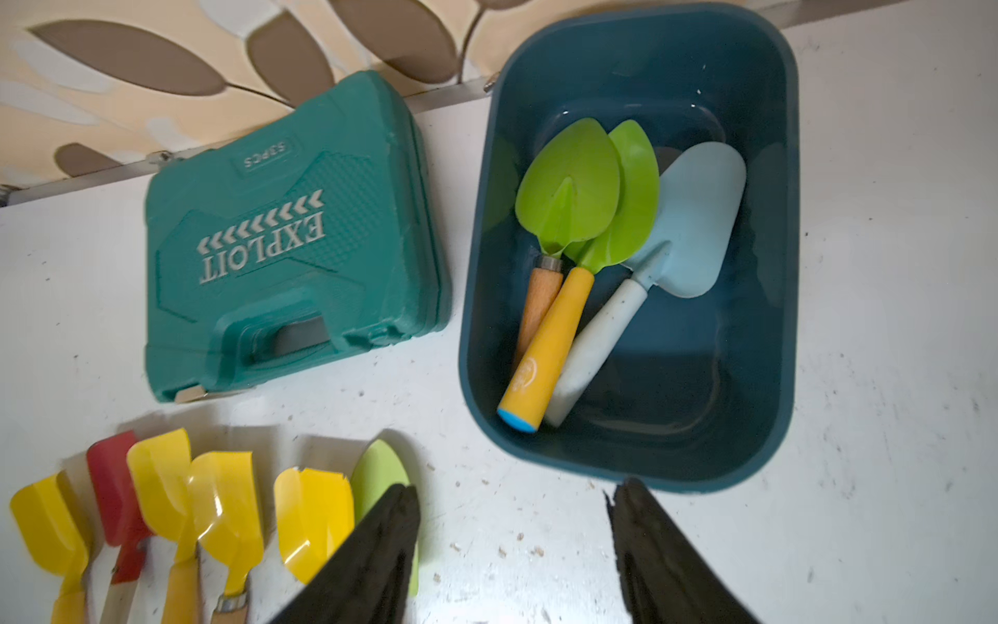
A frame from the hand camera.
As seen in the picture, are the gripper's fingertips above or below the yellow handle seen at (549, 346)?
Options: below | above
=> below
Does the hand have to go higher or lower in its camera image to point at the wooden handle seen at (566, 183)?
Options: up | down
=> up
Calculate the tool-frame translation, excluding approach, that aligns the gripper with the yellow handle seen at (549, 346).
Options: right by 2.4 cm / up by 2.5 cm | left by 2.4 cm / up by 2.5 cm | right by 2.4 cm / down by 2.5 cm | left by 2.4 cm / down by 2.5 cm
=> right by 2.4 cm / down by 2.5 cm
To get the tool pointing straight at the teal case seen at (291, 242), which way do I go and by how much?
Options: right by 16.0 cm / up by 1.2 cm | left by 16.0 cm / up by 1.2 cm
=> left by 16.0 cm / up by 1.2 cm
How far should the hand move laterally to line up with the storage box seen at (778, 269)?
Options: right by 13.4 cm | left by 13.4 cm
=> right by 13.4 cm
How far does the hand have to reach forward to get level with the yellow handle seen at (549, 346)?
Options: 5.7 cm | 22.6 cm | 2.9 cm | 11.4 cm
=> 11.4 cm
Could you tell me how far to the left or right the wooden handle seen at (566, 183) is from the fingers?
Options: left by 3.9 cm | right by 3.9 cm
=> right by 3.9 cm
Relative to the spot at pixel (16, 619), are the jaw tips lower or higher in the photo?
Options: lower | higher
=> higher
